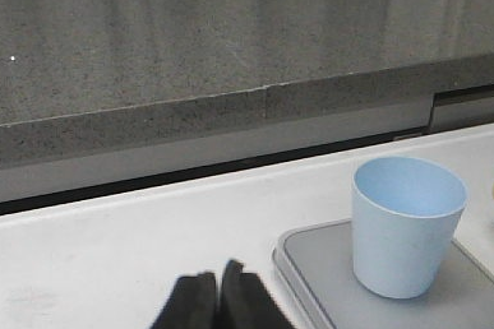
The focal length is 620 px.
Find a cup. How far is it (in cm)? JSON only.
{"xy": [404, 223], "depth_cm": 41.2}
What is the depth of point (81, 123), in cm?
57.5
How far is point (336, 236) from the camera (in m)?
0.513
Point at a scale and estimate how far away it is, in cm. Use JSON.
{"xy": [421, 319], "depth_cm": 43.7}
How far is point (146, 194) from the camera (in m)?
0.631
